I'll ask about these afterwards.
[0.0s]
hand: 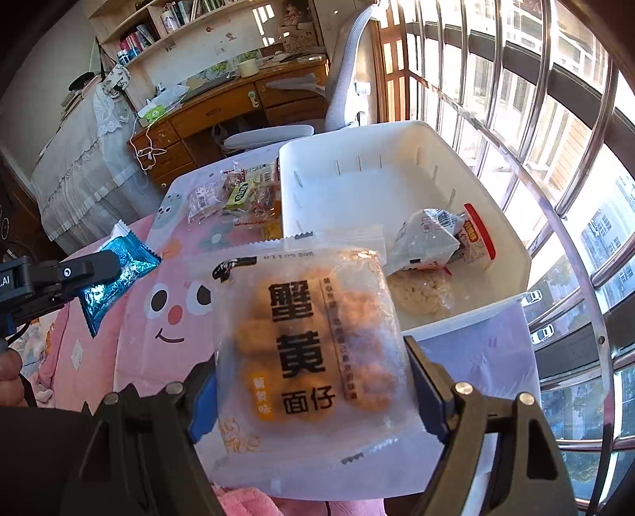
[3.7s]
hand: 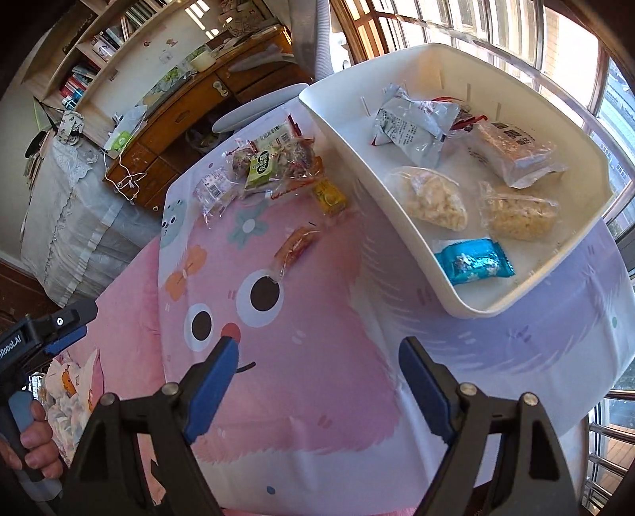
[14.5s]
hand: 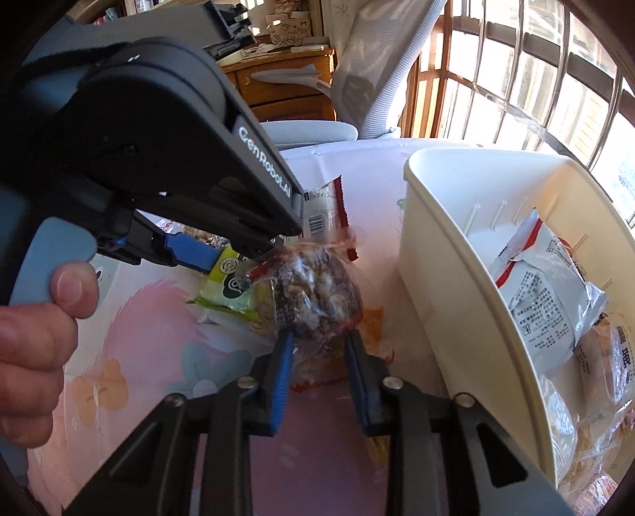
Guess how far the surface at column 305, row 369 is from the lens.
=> 5.3 in
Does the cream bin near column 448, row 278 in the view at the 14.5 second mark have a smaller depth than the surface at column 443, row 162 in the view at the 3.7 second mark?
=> Yes
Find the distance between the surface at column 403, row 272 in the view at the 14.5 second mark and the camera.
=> 6.6 in
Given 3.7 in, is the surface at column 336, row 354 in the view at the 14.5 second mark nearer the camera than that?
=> No
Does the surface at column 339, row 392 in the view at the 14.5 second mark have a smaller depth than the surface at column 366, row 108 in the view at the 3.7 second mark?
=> Yes
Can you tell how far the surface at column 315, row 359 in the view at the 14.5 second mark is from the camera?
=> 5.1 in
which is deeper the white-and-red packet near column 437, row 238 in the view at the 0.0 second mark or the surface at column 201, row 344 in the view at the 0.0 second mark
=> The surface at column 201, row 344 in the view at the 0.0 second mark
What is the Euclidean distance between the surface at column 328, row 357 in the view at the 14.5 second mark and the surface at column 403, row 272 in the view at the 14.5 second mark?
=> 3.3 in
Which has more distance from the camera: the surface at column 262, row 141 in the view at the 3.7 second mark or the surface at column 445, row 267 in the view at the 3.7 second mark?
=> The surface at column 262, row 141 in the view at the 3.7 second mark
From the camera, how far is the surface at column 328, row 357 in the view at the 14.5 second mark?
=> 5.2 in
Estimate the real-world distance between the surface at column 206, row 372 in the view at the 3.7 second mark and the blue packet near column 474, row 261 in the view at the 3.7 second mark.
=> 7.9 in
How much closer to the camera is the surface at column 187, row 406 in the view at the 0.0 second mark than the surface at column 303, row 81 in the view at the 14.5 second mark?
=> 22.2 in
